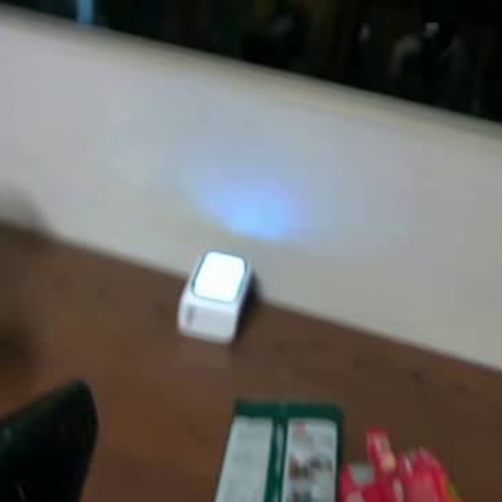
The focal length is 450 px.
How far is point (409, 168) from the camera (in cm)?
65.8
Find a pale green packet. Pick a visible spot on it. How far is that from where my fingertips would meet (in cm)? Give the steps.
Where the fingertips would meet: at (315, 415), depth ≈ 9.5 cm
Pale green packet: at (282, 462), depth ≈ 51.4 cm
Forward = object depth - fingertip depth = 51.4 - 9.5 = 41.9 cm
Right of the fingertips ≈ -3.9 cm
Down from the fingertips ≈ 20.8 cm
Straight-line distance = √(forward² + right² + down²) = √(41.9² + (-3.9)² + 20.8²) = 46.9 cm
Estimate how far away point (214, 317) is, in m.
0.681
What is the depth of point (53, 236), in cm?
86.7
